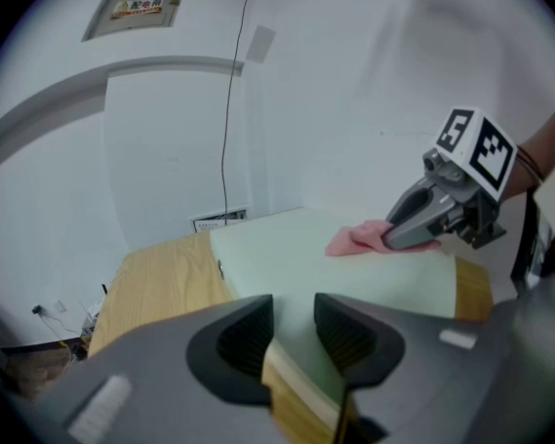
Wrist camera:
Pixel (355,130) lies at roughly 0.328m from the camera.
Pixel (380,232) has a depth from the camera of 0.165m.
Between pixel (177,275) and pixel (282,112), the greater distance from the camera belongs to pixel (282,112).
